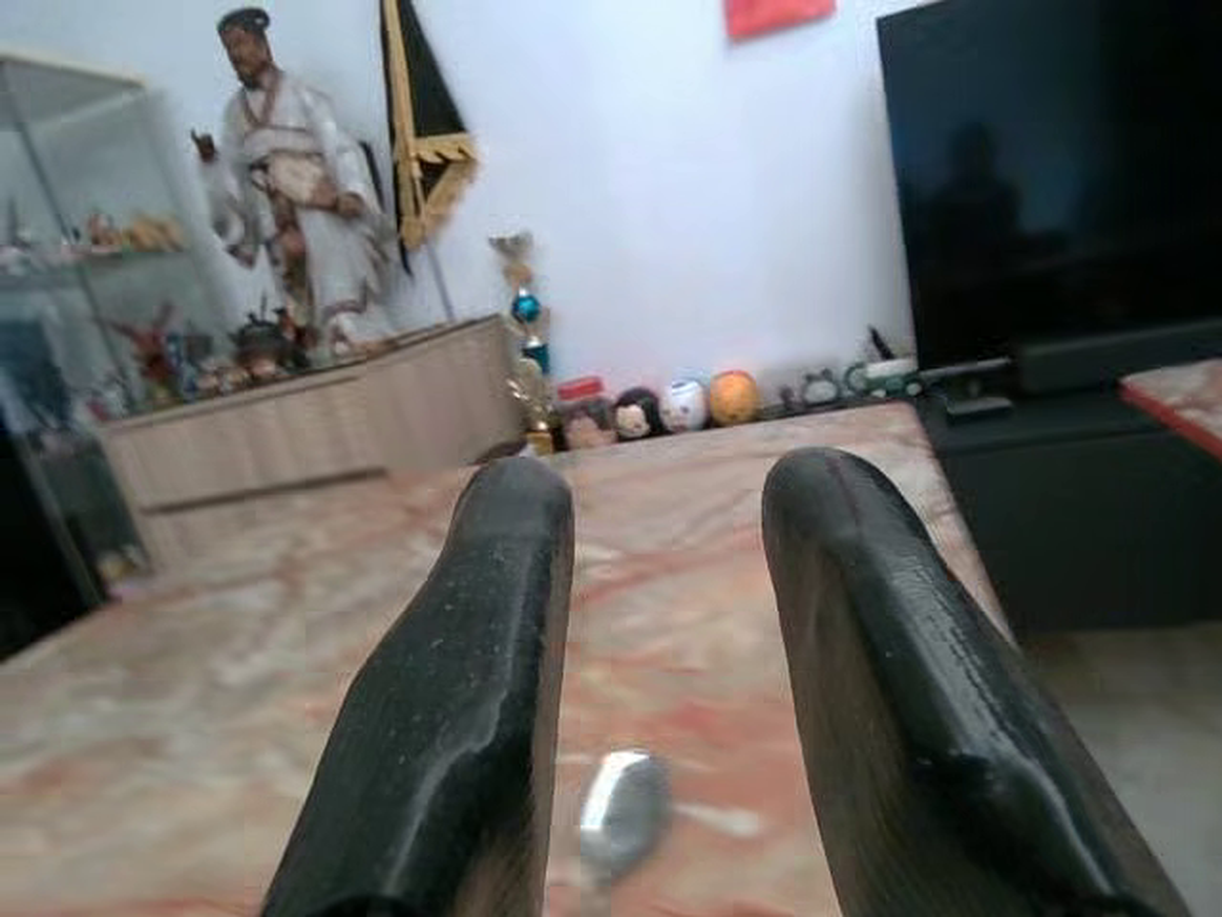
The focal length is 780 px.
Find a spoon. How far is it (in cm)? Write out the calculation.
Position in the image: (621, 814)
Edge pixels: (579, 832), (661, 832)
Apparent span = 661 - 579 = 82 px
True span ≈ 3.4 cm
Depth = focal length * true span / apparent span = 780 * 3.4 / 82 = 32.3 cm
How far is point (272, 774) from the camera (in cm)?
43.5
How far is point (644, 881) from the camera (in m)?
0.301
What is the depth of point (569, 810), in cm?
35.3
